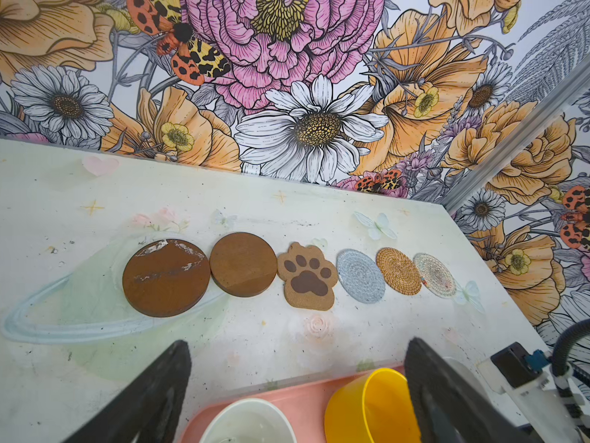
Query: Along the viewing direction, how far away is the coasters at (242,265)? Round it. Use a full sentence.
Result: Looking through the camera, the coasters at (242,265) is about 40 centimeters away.
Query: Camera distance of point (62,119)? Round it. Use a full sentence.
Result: Along the camera's viewing axis, point (62,119) is 43 centimeters out.
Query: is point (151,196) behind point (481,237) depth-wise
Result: No
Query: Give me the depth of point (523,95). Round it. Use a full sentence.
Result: Looking through the camera, point (523,95) is about 59 centimeters away.
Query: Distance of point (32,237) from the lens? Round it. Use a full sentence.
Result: From the lens, point (32,237) is about 33 centimeters away.
